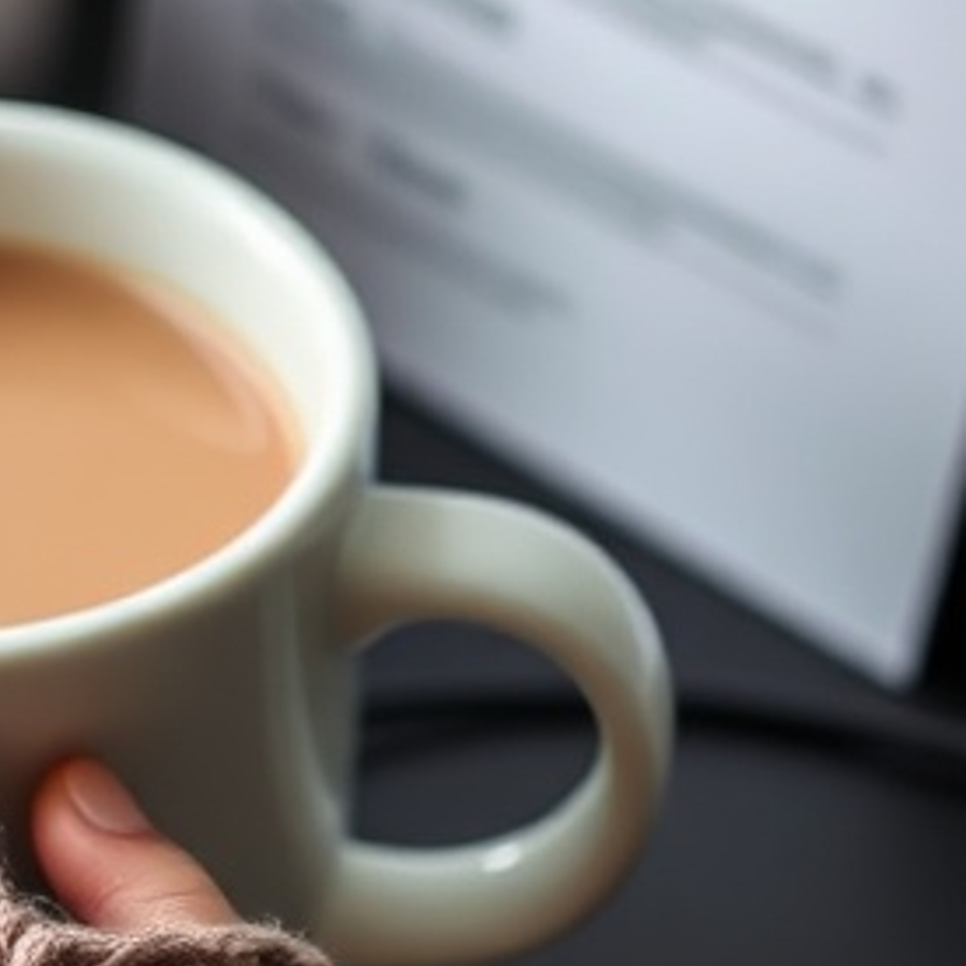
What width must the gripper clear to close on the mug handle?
3.3 centimeters
